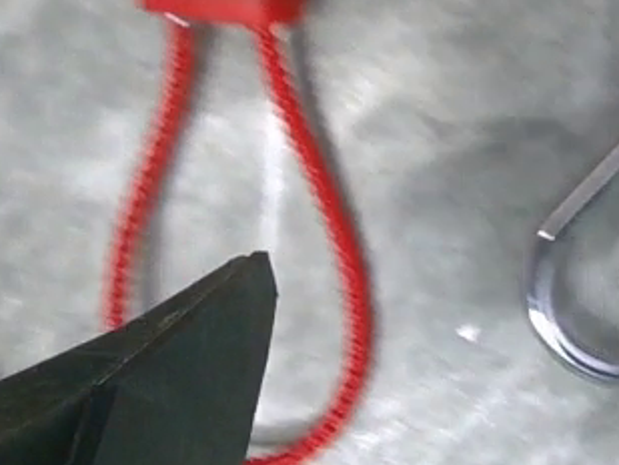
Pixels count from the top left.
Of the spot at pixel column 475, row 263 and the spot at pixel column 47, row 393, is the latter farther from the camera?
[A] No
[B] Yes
[A]
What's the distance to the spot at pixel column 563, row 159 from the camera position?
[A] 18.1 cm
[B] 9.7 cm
[A]
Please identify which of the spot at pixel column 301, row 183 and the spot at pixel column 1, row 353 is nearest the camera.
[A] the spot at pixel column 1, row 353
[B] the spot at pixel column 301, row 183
[B]
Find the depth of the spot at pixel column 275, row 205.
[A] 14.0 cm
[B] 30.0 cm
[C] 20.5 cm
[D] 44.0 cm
[C]
